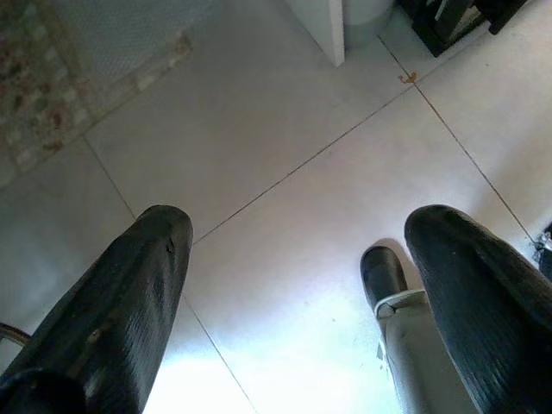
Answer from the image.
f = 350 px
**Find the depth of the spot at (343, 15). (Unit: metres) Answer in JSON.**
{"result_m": 0.476}

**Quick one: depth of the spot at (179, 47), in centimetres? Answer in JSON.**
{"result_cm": 66.8}

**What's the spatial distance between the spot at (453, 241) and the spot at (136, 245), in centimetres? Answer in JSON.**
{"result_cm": 6.9}

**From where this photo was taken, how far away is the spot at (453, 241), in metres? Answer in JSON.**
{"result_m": 0.078}

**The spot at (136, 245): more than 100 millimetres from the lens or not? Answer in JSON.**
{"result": false}

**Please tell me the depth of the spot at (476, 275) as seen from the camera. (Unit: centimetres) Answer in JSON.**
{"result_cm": 7.0}

